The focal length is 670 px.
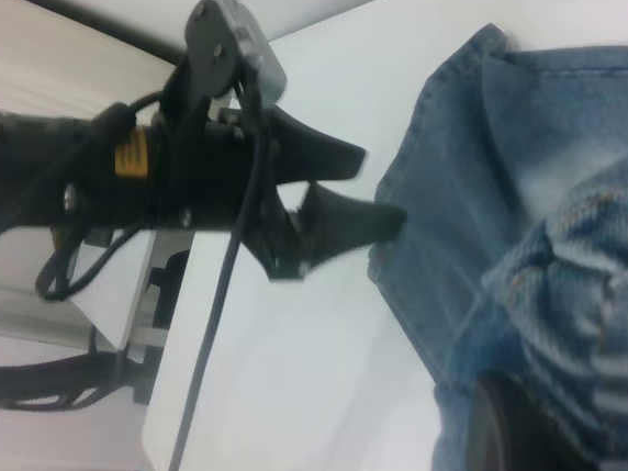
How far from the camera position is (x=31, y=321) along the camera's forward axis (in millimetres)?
3308

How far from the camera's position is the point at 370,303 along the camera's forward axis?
54.0 cm

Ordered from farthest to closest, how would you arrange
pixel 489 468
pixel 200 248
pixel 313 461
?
pixel 200 248, pixel 313 461, pixel 489 468

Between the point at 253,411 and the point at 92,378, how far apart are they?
6.591 ft

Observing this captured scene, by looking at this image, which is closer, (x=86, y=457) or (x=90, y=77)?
(x=90, y=77)

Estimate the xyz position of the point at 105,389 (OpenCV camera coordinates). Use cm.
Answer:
(-78.5, 58.1, 251.3)

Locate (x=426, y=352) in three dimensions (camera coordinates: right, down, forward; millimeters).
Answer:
(74, 78, 444)

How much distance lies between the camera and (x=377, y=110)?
0.61 meters

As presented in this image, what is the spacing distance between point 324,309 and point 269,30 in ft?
1.47

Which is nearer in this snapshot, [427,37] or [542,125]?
[542,125]

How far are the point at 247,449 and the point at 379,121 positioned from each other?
349 millimetres

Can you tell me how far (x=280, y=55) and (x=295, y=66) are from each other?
0.06m

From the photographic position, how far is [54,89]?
0.99 m

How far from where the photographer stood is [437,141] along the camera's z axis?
1.564ft

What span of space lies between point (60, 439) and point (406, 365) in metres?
3.12

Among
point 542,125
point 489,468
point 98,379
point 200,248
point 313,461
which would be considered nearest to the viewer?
point 489,468

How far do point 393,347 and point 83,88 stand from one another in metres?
0.71

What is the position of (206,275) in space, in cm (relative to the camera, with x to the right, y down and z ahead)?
(-14.6, 5.4, 90.6)

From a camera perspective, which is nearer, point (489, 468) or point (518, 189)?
point (489, 468)

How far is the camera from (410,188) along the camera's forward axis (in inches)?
19.86

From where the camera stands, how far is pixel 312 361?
1.968 feet

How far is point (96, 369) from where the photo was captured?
2.51m

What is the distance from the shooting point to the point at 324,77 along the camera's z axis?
28.76 inches
